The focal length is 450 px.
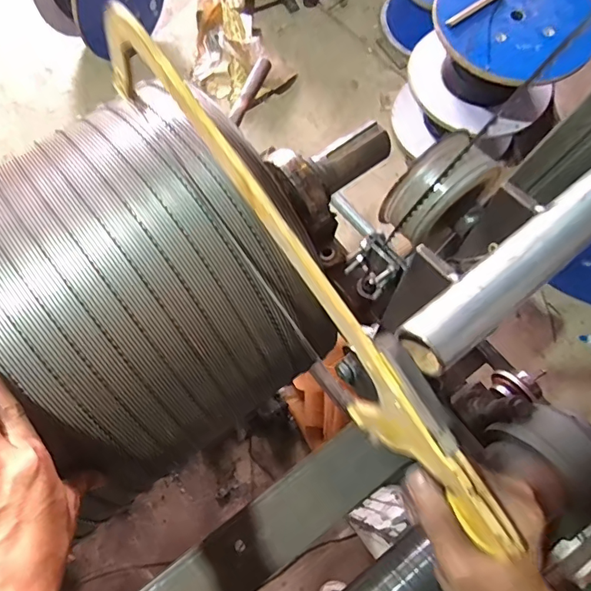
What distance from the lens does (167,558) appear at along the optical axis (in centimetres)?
110.2

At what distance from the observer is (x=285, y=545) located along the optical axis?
54.9cm

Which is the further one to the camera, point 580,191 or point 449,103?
point 449,103

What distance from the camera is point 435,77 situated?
1.427m

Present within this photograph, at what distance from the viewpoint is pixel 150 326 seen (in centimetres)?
63.4

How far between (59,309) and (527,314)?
1294 mm

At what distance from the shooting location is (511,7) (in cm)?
126.4

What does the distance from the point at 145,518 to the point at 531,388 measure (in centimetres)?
97.2

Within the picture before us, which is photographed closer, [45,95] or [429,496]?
[429,496]

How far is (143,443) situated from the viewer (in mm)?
673

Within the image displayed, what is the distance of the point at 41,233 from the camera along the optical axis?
24.15 inches

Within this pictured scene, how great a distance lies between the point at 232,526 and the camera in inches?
20.98

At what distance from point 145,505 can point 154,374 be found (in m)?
0.675

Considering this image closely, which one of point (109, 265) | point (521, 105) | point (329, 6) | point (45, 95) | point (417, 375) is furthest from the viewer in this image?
point (329, 6)

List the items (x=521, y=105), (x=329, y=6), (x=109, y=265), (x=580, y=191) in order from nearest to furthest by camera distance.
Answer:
(x=580, y=191)
(x=109, y=265)
(x=521, y=105)
(x=329, y=6)

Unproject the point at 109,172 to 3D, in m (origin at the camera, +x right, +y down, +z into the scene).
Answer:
(-0.280, -0.182, 0.660)

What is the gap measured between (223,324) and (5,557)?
45.5cm

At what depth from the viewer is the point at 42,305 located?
0.582 m

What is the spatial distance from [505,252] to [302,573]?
3.669ft

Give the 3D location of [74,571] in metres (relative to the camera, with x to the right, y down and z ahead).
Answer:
(-0.552, 0.689, 1.032)

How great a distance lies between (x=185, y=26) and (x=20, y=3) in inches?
24.14

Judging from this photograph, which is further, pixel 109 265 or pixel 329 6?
pixel 329 6

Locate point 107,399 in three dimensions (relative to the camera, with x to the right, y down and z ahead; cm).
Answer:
(-27.3, 15.1, 61.8)
